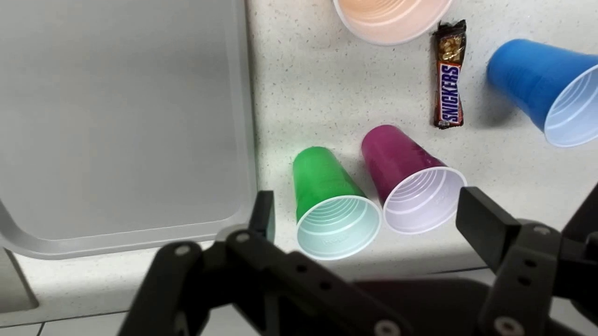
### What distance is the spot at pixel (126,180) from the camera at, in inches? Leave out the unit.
15.7

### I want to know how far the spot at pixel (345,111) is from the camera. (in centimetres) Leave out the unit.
40.7

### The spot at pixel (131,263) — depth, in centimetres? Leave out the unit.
47.9

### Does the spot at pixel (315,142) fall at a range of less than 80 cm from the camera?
yes

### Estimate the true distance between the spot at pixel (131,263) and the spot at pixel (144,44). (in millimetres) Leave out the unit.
313

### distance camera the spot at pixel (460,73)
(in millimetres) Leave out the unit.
408

